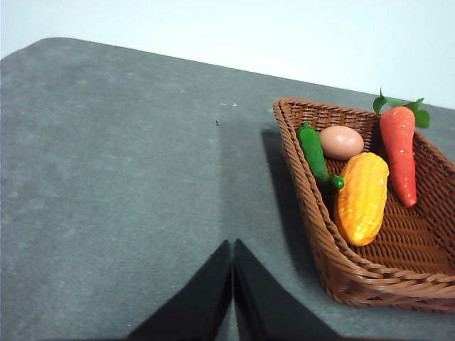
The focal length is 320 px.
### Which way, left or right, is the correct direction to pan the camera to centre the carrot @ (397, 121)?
right

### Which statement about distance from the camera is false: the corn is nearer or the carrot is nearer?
the carrot is nearer

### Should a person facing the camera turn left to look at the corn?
yes

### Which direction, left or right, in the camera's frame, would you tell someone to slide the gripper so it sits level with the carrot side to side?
right

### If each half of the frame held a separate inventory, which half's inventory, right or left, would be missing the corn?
left

